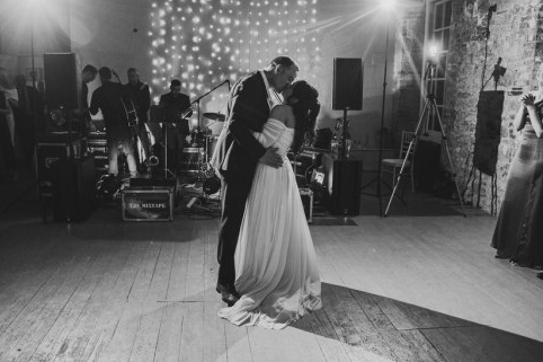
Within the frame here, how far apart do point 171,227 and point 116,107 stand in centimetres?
197

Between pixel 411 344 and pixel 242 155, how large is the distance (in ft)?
4.96

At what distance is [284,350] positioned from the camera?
8.37 feet

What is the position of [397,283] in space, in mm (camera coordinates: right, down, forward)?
(976, 795, 3541)

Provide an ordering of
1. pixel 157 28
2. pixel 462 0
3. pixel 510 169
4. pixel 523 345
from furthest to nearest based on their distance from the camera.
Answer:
pixel 157 28 → pixel 462 0 → pixel 510 169 → pixel 523 345

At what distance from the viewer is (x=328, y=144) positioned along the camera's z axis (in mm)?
7011

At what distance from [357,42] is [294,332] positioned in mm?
6784

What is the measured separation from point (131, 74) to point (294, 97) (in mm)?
3948

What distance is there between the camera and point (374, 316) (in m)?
2.99

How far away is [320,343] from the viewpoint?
2637 mm

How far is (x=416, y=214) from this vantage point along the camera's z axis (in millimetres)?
5603

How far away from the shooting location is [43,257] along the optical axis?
3866 mm

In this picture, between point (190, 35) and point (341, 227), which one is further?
point (190, 35)

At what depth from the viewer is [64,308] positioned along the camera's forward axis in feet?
9.74

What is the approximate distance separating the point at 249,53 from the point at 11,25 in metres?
4.49

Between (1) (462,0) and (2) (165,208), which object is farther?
(1) (462,0)

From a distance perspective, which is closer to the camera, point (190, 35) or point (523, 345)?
point (523, 345)

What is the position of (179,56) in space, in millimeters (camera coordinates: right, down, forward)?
(-1670, -2254, 8012)

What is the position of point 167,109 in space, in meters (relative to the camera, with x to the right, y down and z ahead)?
(-1.66, -1.13, 7.04)

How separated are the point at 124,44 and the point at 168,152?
7.81 feet

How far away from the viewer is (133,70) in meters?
6.41

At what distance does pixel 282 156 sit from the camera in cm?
292

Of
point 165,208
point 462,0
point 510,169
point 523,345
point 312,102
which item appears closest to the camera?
point 523,345
